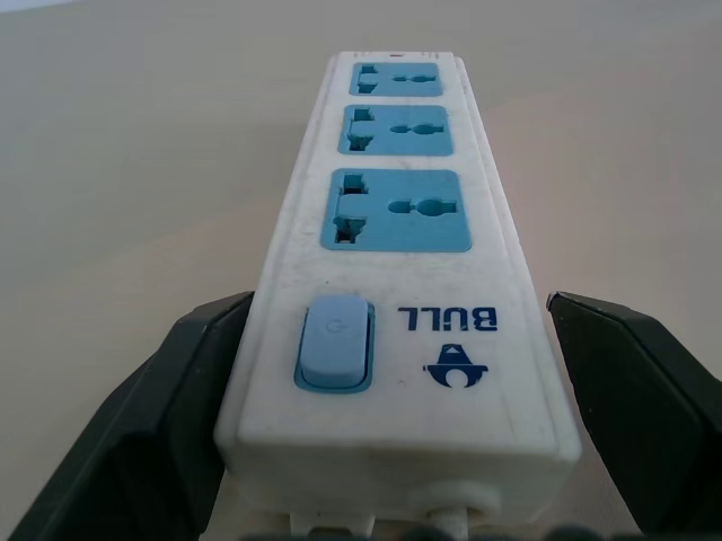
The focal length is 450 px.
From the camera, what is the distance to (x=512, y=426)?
64 mm

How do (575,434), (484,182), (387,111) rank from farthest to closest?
(387,111)
(484,182)
(575,434)

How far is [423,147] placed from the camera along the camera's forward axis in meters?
0.12

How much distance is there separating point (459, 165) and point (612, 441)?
70 mm

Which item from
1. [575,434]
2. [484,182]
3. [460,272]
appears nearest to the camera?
[575,434]

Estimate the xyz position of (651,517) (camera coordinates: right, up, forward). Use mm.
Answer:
(44, -38, 67)

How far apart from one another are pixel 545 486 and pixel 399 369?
2.8cm

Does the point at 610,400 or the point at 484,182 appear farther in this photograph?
the point at 484,182

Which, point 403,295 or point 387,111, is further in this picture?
point 387,111

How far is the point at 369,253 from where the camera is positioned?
8.9 centimetres

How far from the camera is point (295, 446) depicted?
6.3 cm

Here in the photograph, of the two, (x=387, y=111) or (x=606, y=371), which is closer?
(x=606, y=371)

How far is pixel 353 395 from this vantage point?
0.07 meters

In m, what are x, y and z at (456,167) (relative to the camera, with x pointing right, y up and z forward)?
(0.024, 0.027, 0.113)

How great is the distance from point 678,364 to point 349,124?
99 millimetres

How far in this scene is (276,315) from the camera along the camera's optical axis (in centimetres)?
7.8

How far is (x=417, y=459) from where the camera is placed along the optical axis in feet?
0.21

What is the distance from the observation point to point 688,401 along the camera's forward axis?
6.0 cm

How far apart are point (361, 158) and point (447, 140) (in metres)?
0.03

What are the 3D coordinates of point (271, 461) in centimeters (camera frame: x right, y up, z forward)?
(-1.3, -2.8, 6.6)

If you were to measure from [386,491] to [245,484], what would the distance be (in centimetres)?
2.3

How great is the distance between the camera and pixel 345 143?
121 mm
